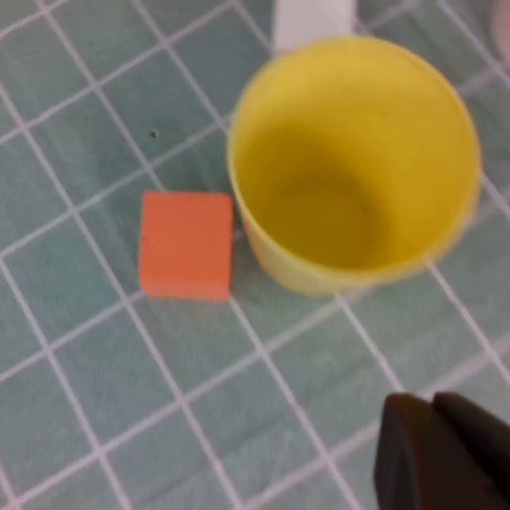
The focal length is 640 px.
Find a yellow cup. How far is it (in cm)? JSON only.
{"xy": [354, 159], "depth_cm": 28.1}
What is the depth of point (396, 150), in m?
0.256
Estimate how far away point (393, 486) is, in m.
0.103
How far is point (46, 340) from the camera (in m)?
0.288
